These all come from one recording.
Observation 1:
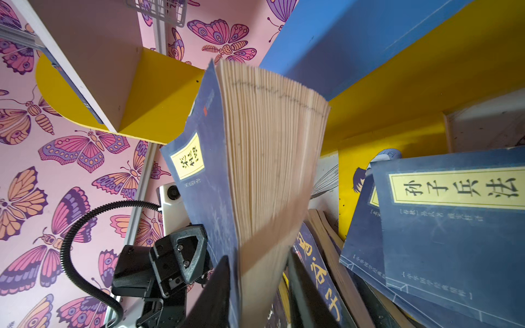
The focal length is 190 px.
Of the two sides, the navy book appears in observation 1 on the right.
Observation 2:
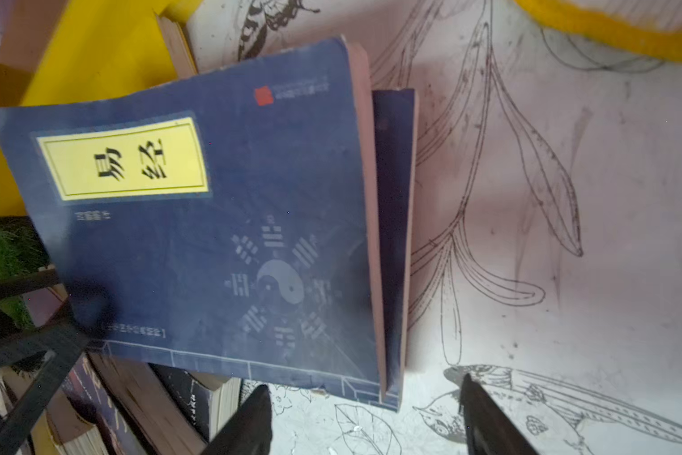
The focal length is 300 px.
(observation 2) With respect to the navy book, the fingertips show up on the right side of the frame.
